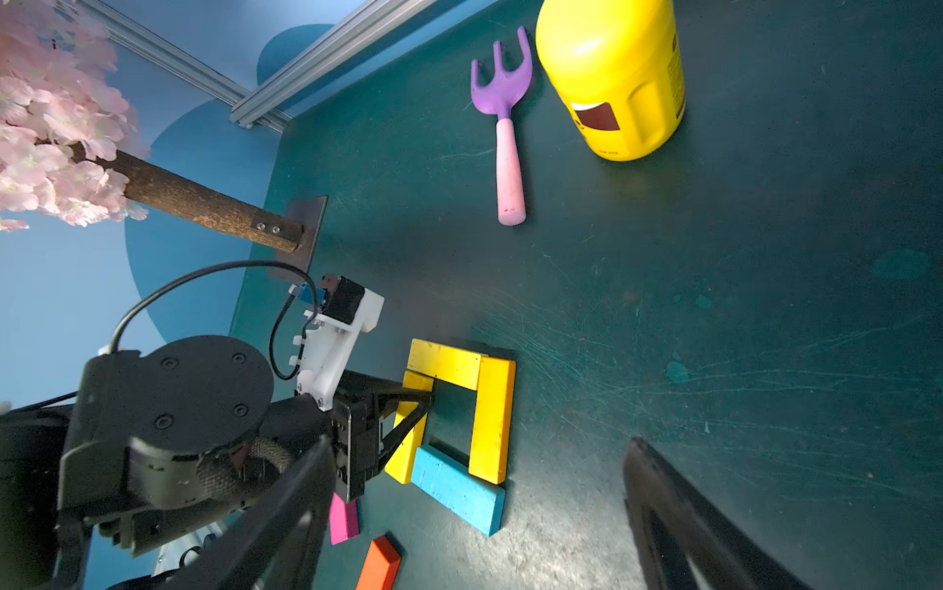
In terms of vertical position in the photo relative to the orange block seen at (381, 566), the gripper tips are further up.
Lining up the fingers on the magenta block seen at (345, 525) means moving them 13.2 centimetres left and 27.7 centimetres down.
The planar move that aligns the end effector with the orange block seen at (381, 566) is 8.4 centimetres left and 26.7 centimetres down.
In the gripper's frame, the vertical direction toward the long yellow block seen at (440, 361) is down.
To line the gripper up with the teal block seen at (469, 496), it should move 0.2 centimetres left and 17.6 centimetres down.
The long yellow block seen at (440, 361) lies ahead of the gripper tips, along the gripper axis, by 19.3 centimetres.
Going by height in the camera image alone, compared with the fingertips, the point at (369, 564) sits lower.
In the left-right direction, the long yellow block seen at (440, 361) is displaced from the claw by 3.2 centimetres left.
